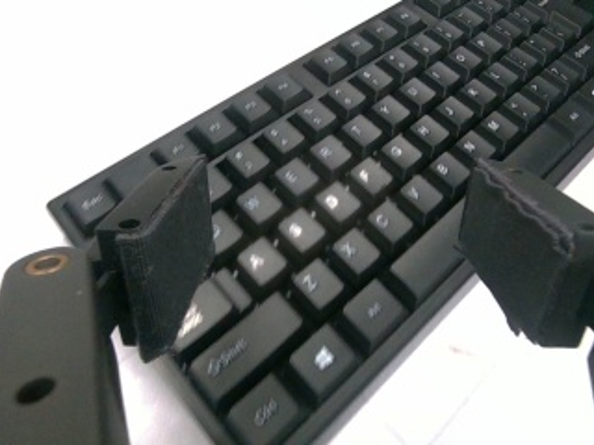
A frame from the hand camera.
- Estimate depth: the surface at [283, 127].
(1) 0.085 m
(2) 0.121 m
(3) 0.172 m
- (3)
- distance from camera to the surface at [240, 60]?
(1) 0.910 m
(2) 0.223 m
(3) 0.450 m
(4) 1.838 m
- (2)
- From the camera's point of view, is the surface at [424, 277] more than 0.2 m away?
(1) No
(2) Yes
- (1)
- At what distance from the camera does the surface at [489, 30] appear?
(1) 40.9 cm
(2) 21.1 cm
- (2)
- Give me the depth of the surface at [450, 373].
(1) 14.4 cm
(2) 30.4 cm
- (1)
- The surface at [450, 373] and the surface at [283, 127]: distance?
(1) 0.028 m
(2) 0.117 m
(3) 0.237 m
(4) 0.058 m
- (2)
